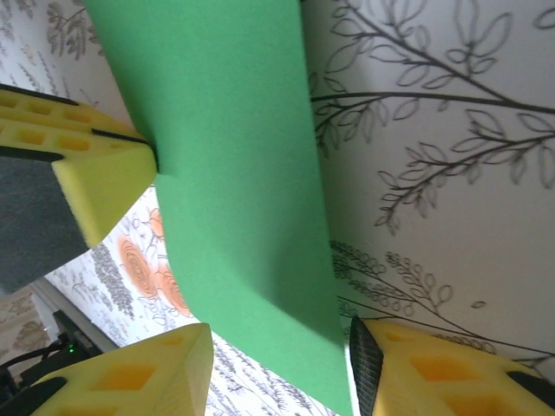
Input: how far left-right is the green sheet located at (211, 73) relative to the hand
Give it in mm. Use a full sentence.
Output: I need to move sideways to line up with the green sheet located at (211, 73), and the move is 20 mm to the left.
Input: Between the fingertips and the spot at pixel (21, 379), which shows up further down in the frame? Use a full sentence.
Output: In the frame, the spot at pixel (21, 379) appears further down.
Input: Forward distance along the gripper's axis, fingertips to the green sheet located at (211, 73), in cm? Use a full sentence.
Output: The along-axis distance from the fingertips to the green sheet located at (211, 73) works out to 3.3 cm.
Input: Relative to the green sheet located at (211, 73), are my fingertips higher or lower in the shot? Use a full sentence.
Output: In the shot, the fingertips appear lower than the green sheet located at (211, 73).
